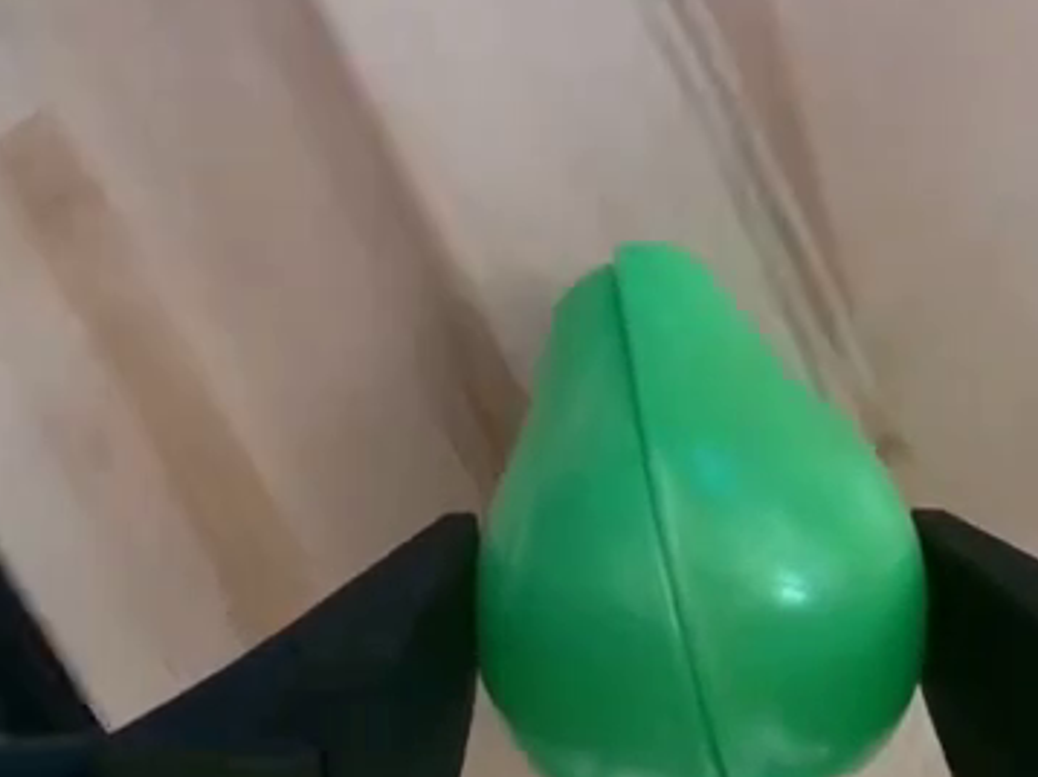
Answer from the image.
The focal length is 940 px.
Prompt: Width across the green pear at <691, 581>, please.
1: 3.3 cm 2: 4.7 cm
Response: 2

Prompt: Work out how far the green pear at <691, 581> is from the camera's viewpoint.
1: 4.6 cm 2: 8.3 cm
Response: 2

